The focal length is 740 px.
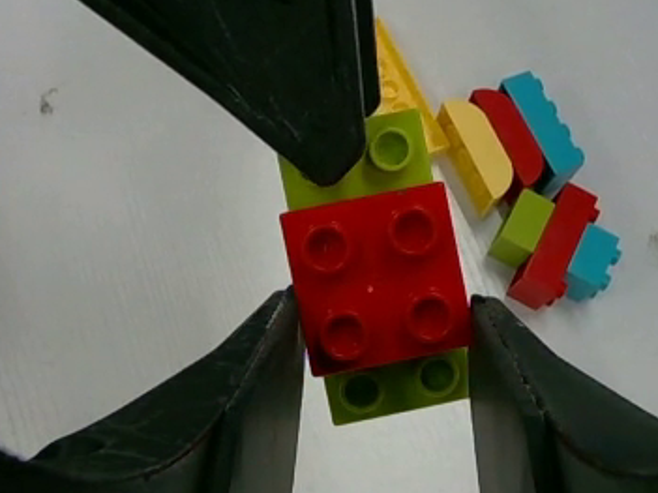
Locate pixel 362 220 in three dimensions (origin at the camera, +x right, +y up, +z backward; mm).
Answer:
(6, 5, -137)

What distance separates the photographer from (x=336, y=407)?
0.485 feet

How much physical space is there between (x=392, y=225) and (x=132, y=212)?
29.2cm

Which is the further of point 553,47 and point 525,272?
point 553,47

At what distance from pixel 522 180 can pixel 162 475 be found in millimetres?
346

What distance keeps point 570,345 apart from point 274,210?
175 millimetres

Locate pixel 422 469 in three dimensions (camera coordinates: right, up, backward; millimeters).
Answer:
(47, -109, -367)

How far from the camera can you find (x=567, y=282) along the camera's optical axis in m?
0.373

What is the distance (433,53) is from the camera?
17.49 inches

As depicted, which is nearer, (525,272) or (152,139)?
(525,272)

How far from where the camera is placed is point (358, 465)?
366 mm

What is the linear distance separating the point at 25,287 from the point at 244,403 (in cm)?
32.7

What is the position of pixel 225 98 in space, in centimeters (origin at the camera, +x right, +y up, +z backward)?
(-1.9, 2.8, -13.8)

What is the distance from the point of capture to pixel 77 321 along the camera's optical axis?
382 millimetres

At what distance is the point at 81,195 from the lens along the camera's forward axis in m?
0.404

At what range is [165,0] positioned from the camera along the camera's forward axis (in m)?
0.130

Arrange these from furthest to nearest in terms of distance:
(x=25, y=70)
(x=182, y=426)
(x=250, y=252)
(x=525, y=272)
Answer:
(x=25, y=70) → (x=250, y=252) → (x=525, y=272) → (x=182, y=426)

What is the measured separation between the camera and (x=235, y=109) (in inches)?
5.45

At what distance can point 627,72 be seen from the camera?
44.7 centimetres

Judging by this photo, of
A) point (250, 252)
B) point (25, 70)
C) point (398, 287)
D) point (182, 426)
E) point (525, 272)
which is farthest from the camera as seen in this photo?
point (25, 70)

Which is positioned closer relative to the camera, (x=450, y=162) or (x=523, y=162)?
(x=523, y=162)

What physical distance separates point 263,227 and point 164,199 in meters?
0.056

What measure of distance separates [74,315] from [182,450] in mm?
329
